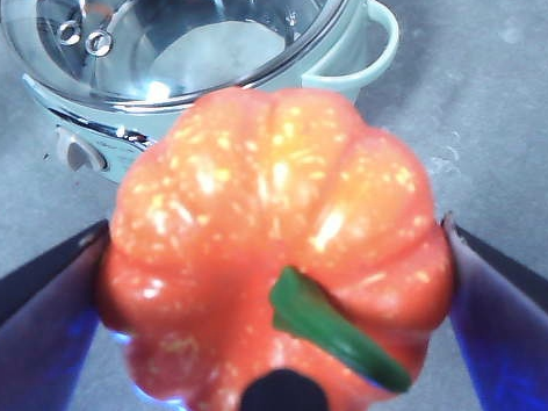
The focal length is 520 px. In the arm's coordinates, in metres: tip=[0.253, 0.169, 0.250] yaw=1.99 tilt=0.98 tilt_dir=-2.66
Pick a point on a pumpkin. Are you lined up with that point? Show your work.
Pumpkin: at (273, 245)
Where the gripper would land if lowered vertically: (274, 234)
Offset right in the image ≈ 0.003 m
Offset up in the image ≈ -0.018 m
Image right, in the arm's axes = (cos(yaw), sin(yaw)) = (cos(1.99), sin(1.99)) = (-0.407, 0.913)
Image up, in the arm's axes = (-sin(yaw), cos(yaw)) = (-0.913, -0.407)
Move = offset right * image right + offset up * image up = 0.003 * (-0.407, 0.913) + (-0.018) * (-0.913, -0.407) = (0.015, 0.010) m
Goal = tip + move = (0.253, 0.169) + (0.015, 0.010) = (0.268, 0.179) m
Length of the move = sqrt(0.015^2 + 0.010^2) = 0.018 m
Lined up (within 0.02 m)? 0.018 < 0.02, so yes
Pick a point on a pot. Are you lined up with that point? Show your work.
Pot: at (156, 114)
Where the gripper would land if lowered vertically: (274, 234)
Offset right in the image ≈ -0.077 m
Offset up in the image ≈ 0.121 m
Image right, in the arm's axes = (cos(yaw), sin(yaw)) = (cos(1.99), sin(1.99)) = (-0.407, 0.913)
Image up, in the arm's axes = (-sin(yaw), cos(yaw)) = (-0.913, -0.407)
Move = offset right * image right + offset up * image up = -0.077 * (-0.407, 0.913) + 0.121 * (-0.913, -0.407) = (-0.079, -0.120) m
Goal = tip + move = (0.253, 0.169) + (-0.079, -0.120) = (0.174, 0.049) m
Length of the move = sqrt((-0.079)^2 + (-0.120)^2) = 0.144 m
Lined up (within 0.02 m)? 0.144 >= 0.02, so no
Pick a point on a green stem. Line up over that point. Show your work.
Green stem: at (336, 327)
Where the gripper would land if lowered vertically: (274, 234)
Offset right in the image ≈ 0.013 m
Offset up in the image ≈ -0.033 m
Image right, in the arm's axes = (cos(yaw), sin(yaw)) = (cos(1.99), sin(1.99)) = (-0.407, 0.913)
Image up, in the arm's axes = (-sin(yaw), cos(yaw)) = (-0.913, -0.407)
Move = offset right * image right + offset up * image up = 0.013 * (-0.407, 0.913) + (-0.033) * (-0.913, -0.407) = (0.025, 0.025) m
Goal = tip + move = (0.253, 0.169) + (0.025, 0.025) = (0.278, 0.194) m
Length of the move = sqrt(0.025^2 + 0.025^2) = 0.035 m
Lined up already (within 0.02 m)? 0.035 >= 0.02, so no
